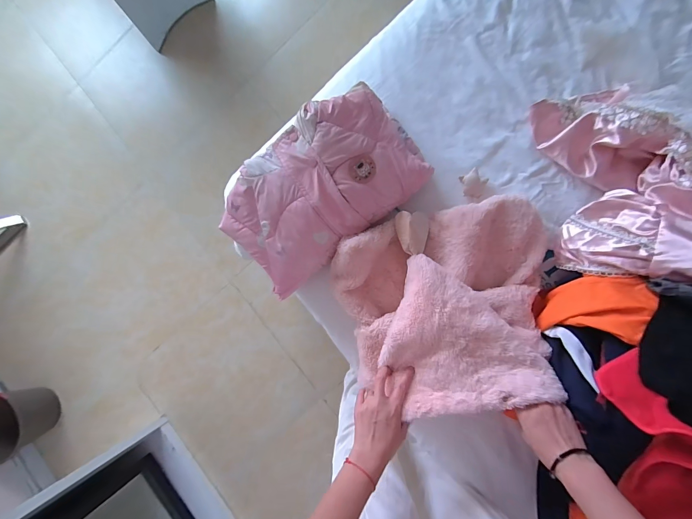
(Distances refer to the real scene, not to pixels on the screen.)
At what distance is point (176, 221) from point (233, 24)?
2.660 ft

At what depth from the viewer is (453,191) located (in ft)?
2.022

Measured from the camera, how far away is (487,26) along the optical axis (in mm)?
613

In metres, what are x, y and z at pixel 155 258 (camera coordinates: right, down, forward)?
(-0.786, -0.003, 1.252)

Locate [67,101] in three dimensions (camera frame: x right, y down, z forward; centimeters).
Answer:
(-116.1, -65.8, 126.5)

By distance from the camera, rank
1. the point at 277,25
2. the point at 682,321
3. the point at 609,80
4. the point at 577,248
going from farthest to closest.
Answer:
the point at 277,25 → the point at 609,80 → the point at 577,248 → the point at 682,321

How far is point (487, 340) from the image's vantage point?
50.4 cm

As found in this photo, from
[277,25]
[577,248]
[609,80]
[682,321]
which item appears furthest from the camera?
[277,25]

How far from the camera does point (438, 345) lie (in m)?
0.517

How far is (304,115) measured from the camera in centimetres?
52.9

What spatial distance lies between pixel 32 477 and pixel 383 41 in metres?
1.918

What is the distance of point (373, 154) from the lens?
1.784ft

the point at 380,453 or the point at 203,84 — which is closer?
the point at 380,453

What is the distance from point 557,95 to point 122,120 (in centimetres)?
154.5

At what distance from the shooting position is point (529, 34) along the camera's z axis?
1.982 ft

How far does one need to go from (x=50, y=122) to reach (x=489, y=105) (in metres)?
1.693

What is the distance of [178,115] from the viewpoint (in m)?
1.263

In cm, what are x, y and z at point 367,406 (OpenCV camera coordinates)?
(3.7, 25.1, 51.8)

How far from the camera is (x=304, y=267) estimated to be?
593 mm

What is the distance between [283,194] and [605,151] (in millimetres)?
595

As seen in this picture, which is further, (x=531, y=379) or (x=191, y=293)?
(x=191, y=293)

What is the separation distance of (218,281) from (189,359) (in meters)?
0.375
